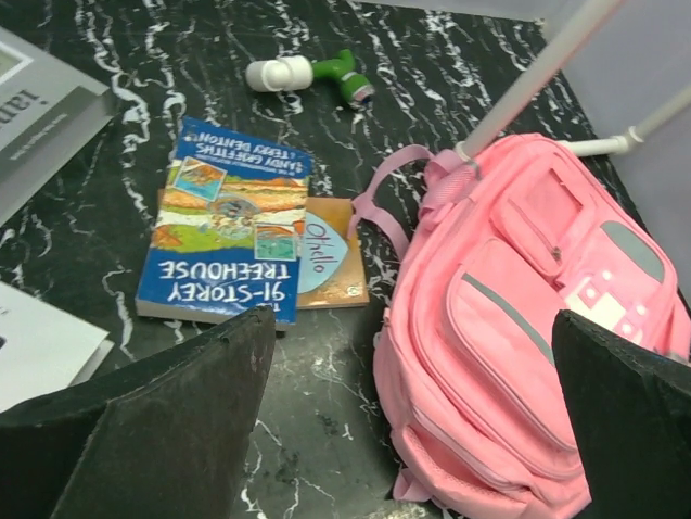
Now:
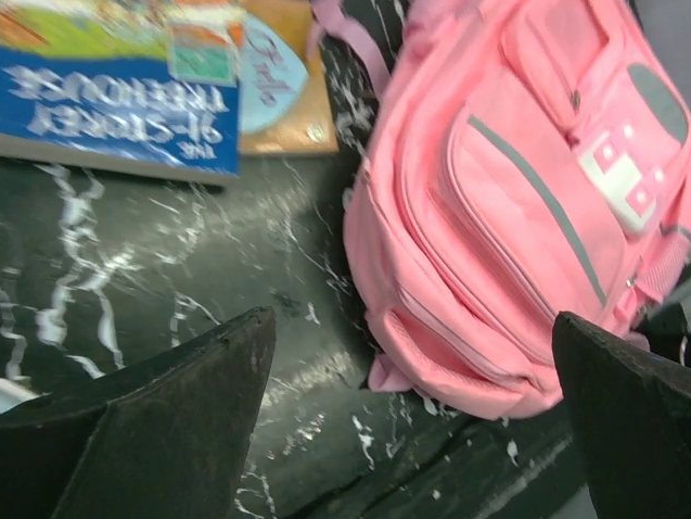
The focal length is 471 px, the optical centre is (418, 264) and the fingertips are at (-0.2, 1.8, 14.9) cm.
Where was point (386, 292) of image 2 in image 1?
[404, 411]
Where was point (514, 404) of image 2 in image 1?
[520, 513]
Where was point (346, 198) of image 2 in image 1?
[376, 338]
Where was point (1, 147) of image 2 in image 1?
[145, 310]
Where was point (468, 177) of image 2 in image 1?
[463, 319]
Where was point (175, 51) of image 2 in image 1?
[258, 242]
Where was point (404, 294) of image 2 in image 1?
[417, 411]
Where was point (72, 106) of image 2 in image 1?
[192, 282]
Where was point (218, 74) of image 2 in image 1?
[285, 254]
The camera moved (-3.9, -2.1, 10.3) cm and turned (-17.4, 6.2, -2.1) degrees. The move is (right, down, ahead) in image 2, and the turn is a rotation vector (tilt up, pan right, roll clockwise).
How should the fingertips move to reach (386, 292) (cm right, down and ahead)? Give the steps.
Match in image 1: (404, 411)
Lens distortion: small
With the camera's turn undone = (404, 411) rotated by (17.4, -6.2, 2.1) degrees = (351, 262)
Shift in x = 351 - 386 = -35 px
Pixels from centre = 351 - 418 = -67 px
Depth = (focal length * move right - pixels from centre * move ahead) / shift = (471 * (-3.9) - (-67) * 10.3) / (-35) = (-1836.9 - (-690.1)) / (-35) = -1146.8 / (-35) = 32.8 cm
Right of the camera = (x - centre x) * depth / focal length = (386 - 418) * 32.8 / 471 = -2.2 cm
Down from the camera = (y - centre y) * depth / focal length = (292 - 264) * 32.8 / 471 = 1.9 cm
From the fingertips = (right, down, depth) - fingertips = (-2.2, 1.9, 32.8) - (-0.2, 1.8, 14.9) = (-2.0, 0.1, 17.9) cm
Would closing now pinch that exact spot? no
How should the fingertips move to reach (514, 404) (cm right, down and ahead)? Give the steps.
Match in image 1: (520, 513)
Lens distortion: small
With the camera's turn undone = (520, 513) rotated by (17.4, -6.2, 2.1) degrees = (454, 351)
Shift in x = 454 - 514 = -60 px
Pixels from centre = 454 - 418 = 36 px
Depth = (focal length * move right - pixels from centre * move ahead) / shift = (471 * (-3.9) - 36 * 10.3) / (-60) = (-1836.9 - 370.8) / (-60) = -2207.7 / (-60) = 36.8 cm
Right of the camera = (x - centre x) * depth / focal length = (514 - 418) * 36.8 / 471 = 7.5 cm
Down from the camera = (y - centre y) * depth / focal length = (404 - 264) * 36.8 / 471 = 10.9 cm
From the fingertips = (right, down, depth) - fingertips = (7.5, 10.9, 36.8) - (-0.2, 1.8, 14.9) = (7.7, 9.1, 21.9) cm
Would closing now pinch that exact spot? no
